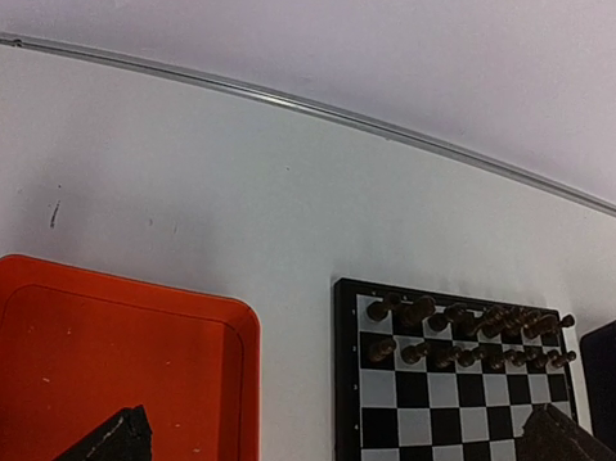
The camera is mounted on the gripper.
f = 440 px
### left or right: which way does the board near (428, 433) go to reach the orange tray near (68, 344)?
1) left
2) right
1) left

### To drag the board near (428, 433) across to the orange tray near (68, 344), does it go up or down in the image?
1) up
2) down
1) up

